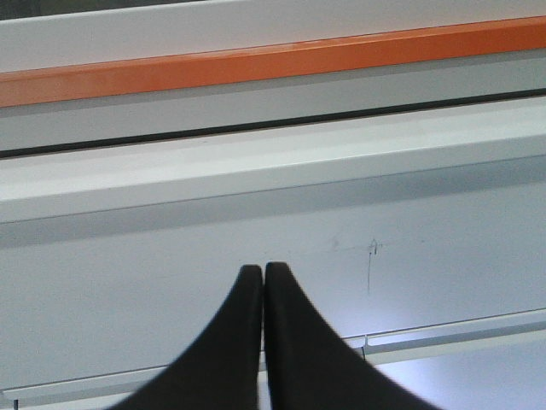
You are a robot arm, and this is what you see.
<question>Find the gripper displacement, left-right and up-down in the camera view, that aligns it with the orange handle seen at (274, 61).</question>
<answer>Right by 0.5 inches, then up by 1.7 inches.</answer>
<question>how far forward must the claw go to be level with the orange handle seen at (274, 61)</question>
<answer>9.0 inches.</answer>
